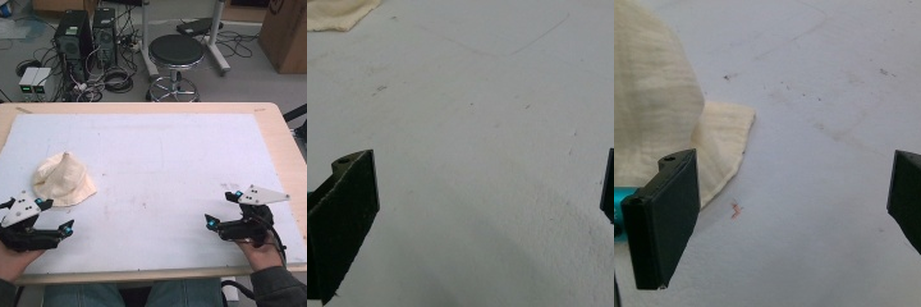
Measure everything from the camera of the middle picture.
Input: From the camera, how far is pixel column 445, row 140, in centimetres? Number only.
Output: 19.9
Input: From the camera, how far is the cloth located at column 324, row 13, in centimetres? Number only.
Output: 32.7
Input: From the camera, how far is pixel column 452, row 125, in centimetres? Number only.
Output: 20.8
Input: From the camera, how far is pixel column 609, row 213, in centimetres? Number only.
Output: 9.6
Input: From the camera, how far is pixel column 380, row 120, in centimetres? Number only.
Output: 21.7
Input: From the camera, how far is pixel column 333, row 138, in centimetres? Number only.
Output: 20.6
